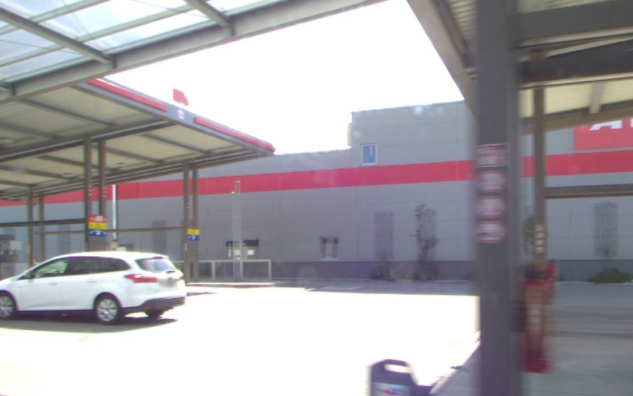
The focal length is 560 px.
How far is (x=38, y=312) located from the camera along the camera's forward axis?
12562mm

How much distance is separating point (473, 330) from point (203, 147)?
18.4m

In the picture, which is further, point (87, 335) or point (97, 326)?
point (97, 326)

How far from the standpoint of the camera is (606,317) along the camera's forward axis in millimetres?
13572

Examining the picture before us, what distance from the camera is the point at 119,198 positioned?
1510 inches

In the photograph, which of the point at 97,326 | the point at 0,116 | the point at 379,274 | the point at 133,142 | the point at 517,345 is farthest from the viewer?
the point at 379,274

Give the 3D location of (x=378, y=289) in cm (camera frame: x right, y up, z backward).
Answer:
(270, -379, -2371)

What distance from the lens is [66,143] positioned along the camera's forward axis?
23.0 metres

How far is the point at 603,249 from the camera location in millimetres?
26083

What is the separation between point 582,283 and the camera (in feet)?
84.1

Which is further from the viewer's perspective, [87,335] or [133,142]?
[133,142]

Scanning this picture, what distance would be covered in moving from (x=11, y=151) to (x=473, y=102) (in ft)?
82.6

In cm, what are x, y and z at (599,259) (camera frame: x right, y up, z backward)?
(1380, -283, -2614)

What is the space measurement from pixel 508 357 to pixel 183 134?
62.8 feet

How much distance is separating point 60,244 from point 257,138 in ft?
68.7

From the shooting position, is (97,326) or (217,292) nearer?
(97,326)

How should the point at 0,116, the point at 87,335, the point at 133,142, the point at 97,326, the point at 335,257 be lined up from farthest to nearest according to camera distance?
the point at 335,257 > the point at 133,142 > the point at 0,116 > the point at 97,326 > the point at 87,335

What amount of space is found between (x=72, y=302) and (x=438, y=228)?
20.8 metres

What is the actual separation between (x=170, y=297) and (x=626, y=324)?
10.2 meters

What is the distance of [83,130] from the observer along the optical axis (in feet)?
75.4

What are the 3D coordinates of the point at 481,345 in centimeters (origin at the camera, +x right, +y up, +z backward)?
(279, -240, -913)

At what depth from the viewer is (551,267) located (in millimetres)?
2496

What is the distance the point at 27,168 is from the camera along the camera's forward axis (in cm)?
2844
